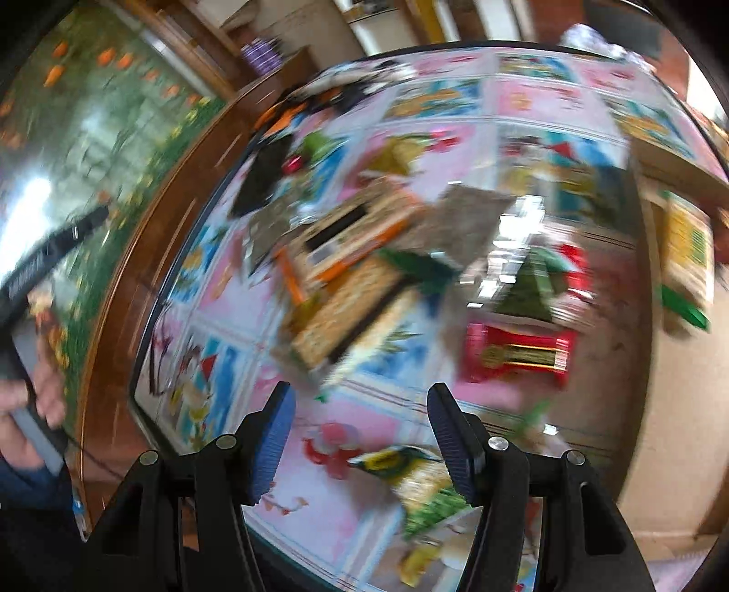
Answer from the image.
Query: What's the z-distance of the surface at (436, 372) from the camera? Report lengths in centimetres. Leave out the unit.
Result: 16.6
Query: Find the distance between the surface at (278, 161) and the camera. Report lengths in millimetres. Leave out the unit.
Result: 342
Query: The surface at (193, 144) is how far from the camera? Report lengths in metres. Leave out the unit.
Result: 0.878
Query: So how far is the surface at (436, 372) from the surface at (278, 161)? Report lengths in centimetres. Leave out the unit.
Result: 34.9
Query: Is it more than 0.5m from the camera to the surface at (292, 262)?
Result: nope
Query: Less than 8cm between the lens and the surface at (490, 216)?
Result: nope
